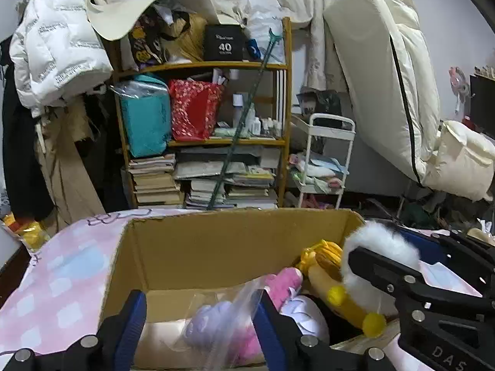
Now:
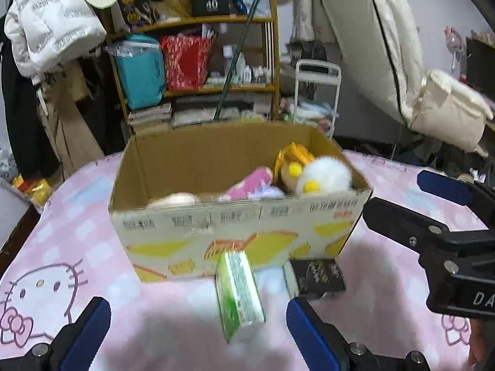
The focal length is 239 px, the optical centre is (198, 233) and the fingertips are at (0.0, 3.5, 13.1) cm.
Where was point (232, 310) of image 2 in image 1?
out of view
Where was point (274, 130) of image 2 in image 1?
[303, 219]
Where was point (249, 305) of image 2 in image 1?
out of view
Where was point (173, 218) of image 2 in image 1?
out of view
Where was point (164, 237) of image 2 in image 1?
out of view
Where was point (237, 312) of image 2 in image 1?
out of view
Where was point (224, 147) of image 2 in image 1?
[244, 237]
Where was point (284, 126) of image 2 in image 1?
[313, 212]
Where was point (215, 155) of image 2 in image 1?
[235, 247]
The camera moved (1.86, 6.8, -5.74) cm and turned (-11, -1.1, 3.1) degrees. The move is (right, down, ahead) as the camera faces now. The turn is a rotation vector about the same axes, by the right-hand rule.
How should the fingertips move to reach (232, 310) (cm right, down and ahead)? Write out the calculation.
In image 1: out of view, so can't triangulate
Depth by eye ≈ 19.2 cm
Right of the camera ≈ 2.8 cm
Down from the camera ≈ 6.4 cm
Offset = (right, down, depth) - fingertips = (2.8, 6.4, 19.2) - (0.0, 3.5, 13.1) = (2.8, 2.9, 6.1) cm
Would the fingertips close on that exact spot? no
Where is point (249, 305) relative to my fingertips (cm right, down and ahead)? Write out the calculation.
In image 1: out of view, so can't triangulate
Depth by eye ≈ 18.9 cm
Right of the camera ≈ 4.2 cm
Down from the camera ≈ 5.9 cm
Offset = (right, down, depth) - fingertips = (4.2, 5.9, 18.9) - (0.0, 3.5, 13.1) = (4.2, 2.4, 5.8) cm
Would the fingertips close on that exact spot? no
